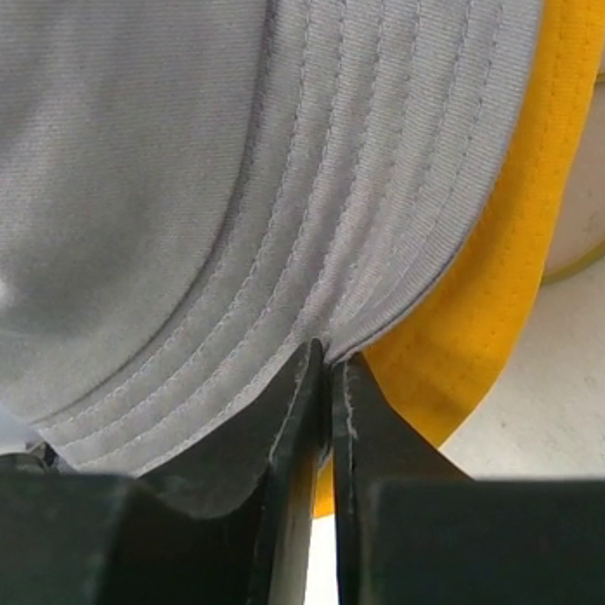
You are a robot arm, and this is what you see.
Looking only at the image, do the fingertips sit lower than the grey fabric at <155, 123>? yes
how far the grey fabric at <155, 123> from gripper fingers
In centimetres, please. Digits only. 6.4
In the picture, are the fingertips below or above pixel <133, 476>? above
